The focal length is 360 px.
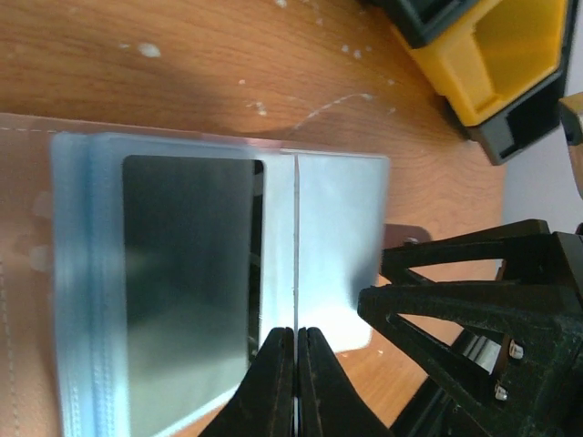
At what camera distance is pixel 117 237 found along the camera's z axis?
0.094 meters

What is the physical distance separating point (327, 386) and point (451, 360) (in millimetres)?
113

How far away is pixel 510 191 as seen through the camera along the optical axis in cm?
59.8

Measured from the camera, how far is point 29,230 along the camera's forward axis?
0.279ft

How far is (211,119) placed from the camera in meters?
0.127

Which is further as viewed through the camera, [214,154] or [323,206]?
[323,206]

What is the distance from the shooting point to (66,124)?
0.304 ft

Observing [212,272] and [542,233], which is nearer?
[212,272]

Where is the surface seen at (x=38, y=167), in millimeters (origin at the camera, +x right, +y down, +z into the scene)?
(-63, -13, 89)

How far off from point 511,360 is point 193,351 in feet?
0.371

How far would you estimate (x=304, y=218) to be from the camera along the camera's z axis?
0.135 m

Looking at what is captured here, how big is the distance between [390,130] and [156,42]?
16.8 centimetres

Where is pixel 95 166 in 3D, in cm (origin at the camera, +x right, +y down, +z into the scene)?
(-4.8, -1.3, 8.9)

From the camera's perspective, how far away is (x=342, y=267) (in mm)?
153

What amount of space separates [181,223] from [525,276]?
15.9cm

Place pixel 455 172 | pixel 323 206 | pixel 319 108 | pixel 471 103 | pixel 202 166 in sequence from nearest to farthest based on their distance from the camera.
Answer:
pixel 202 166 < pixel 323 206 < pixel 319 108 < pixel 471 103 < pixel 455 172

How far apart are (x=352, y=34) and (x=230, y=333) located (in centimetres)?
16.3

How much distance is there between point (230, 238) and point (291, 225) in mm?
31

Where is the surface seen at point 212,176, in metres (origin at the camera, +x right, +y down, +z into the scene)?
(-0.024, -0.014, 0.115)

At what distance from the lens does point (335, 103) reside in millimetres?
185

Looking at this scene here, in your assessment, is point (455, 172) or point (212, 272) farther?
point (455, 172)

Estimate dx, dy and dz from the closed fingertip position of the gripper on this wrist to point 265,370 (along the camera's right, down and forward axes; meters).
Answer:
(-0.006, -0.006, -0.027)

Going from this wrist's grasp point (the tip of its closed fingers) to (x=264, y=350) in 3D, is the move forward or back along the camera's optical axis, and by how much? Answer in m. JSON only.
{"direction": "back", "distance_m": 0.018}

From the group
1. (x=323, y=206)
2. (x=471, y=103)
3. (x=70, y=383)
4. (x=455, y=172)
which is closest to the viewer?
(x=70, y=383)

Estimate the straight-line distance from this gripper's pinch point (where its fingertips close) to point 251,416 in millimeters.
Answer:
42

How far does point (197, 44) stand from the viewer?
0.393 ft

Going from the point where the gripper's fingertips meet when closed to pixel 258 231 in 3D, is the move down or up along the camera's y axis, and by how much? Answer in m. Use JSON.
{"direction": "up", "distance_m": 0.030}
